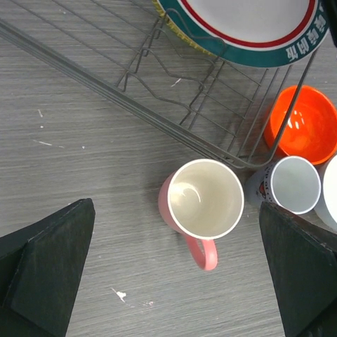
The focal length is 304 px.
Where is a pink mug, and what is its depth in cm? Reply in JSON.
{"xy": [207, 200], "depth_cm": 38.8}
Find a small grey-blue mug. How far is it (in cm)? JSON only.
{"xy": [294, 184], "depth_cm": 37.5}
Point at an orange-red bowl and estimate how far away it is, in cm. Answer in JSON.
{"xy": [303, 125], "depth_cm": 44.1}
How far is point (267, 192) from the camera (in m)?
0.353
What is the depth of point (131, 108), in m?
0.406
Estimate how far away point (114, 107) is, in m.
0.403
